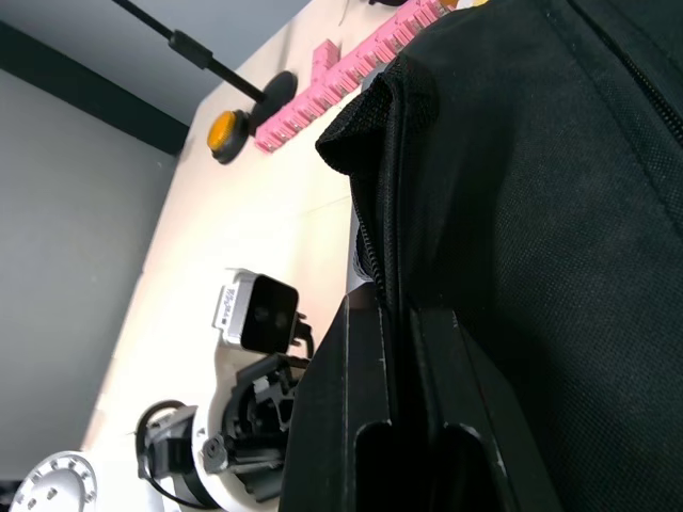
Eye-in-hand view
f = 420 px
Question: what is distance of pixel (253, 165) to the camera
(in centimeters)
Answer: 54.2 centimeters.

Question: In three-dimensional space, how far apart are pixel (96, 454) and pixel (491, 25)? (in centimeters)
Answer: 28.8 centimeters.

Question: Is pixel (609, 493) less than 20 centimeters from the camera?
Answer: Yes.

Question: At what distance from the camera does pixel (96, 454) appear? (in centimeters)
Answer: 22.7 centimeters.

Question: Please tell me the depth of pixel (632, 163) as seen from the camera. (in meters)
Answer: 0.111 meters.

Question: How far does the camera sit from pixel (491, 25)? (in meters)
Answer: 0.170 meters.

